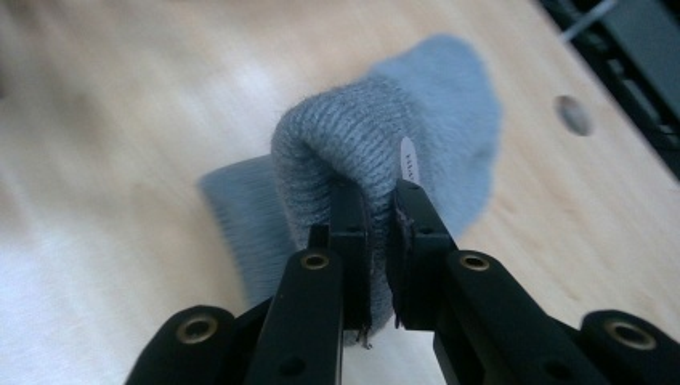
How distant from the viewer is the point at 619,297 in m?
0.294

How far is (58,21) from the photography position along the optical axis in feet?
0.628

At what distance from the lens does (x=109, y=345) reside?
0.502 feet

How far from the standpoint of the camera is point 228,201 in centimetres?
19.4

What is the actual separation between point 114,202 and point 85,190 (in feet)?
0.047

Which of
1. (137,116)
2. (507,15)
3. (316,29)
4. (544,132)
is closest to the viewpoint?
(137,116)

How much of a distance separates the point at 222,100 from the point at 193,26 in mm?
56

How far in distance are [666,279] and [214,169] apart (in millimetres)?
412

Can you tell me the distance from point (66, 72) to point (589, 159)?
0.429m

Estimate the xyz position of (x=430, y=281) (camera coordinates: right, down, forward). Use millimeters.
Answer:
(20, 19, 75)

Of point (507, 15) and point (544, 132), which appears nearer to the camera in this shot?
point (544, 132)

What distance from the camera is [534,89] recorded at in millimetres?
352

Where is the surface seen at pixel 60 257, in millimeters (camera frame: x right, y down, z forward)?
(-127, 29, 157)

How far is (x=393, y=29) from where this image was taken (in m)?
0.300

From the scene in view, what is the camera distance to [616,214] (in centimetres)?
33.2

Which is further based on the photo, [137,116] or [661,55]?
[661,55]

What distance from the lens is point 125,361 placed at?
0.153m

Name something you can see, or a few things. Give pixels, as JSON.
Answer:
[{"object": "small white label", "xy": [409, 161]}]
